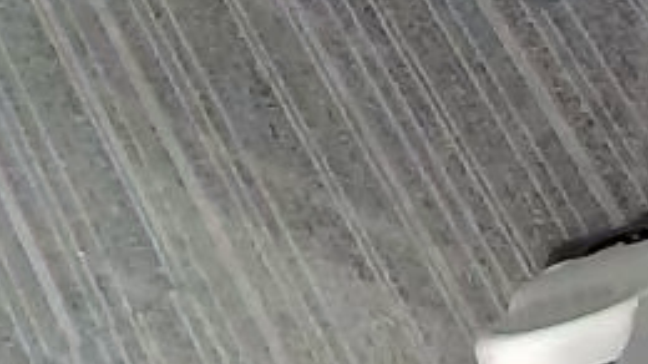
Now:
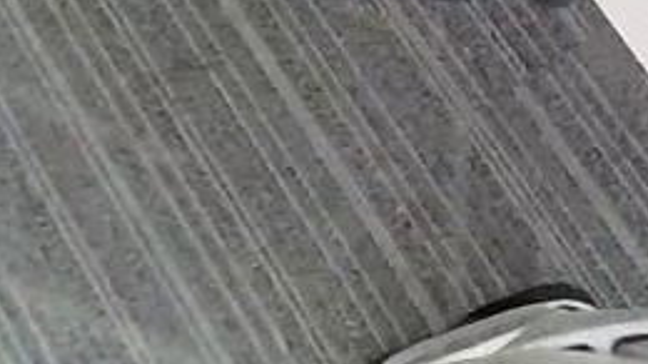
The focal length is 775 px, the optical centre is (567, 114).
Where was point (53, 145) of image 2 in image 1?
[276, 34]
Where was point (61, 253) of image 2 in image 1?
[285, 131]
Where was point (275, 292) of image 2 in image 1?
[468, 178]
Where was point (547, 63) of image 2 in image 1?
out of view
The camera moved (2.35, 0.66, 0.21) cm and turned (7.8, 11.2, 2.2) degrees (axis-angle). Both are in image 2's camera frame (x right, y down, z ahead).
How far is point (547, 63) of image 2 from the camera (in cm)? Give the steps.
Match in image 1: out of view, so can't triangulate
Estimated depth ≈ 62.7 cm
